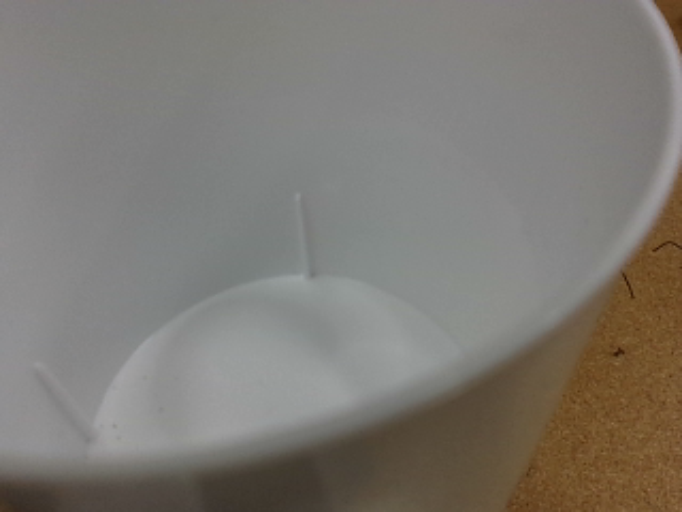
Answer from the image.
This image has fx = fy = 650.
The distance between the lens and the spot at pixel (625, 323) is 43.0 centimeters.
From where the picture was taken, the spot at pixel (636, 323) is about 43.0 centimeters away.
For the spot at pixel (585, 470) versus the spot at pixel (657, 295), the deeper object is the spot at pixel (657, 295).
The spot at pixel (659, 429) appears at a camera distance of 37.2 centimeters.
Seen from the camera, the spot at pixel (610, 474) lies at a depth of 35.4 centimeters.
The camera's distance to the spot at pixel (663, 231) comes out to 49.1 centimeters.
